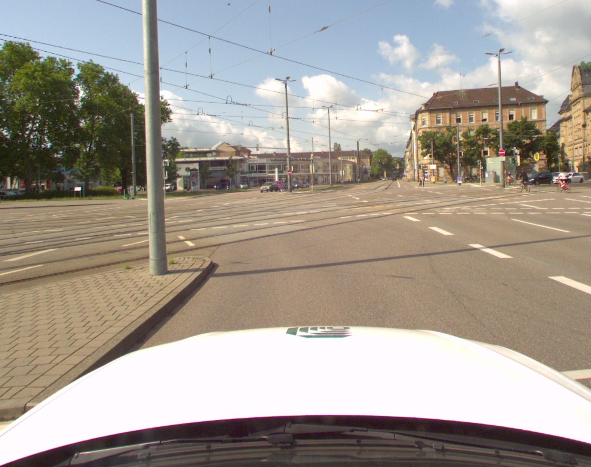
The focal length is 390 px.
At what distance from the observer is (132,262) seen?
312 inches

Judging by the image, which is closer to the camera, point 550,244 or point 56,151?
point 550,244

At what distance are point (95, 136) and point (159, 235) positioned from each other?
173ft

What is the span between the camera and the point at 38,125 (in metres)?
49.7

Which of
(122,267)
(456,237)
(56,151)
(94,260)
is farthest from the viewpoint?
(56,151)

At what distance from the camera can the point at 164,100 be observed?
6.43 metres

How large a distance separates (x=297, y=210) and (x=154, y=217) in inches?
274

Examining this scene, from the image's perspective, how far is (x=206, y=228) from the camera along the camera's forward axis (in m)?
13.5

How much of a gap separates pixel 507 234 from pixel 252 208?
1500cm

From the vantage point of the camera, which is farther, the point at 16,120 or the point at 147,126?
the point at 147,126

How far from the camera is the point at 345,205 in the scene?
901 inches

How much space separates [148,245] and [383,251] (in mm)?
5918

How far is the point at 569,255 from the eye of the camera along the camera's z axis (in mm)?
7700

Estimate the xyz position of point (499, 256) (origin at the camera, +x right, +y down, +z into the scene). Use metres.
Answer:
(4.13, 0.44, 7.80)

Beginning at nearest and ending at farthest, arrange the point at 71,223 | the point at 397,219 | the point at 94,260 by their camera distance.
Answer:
the point at 94,260 → the point at 397,219 → the point at 71,223

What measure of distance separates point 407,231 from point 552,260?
4.49m

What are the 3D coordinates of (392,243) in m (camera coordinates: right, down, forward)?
(2.39, 0.21, 9.47)

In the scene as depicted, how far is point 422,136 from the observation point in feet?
234

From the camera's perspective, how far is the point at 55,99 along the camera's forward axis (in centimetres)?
4926

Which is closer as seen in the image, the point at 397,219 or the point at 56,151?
the point at 397,219

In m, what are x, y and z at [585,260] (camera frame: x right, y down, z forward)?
(5.48, 0.49, 7.19)

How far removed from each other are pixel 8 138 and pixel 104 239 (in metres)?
46.8

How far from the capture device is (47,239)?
1251cm
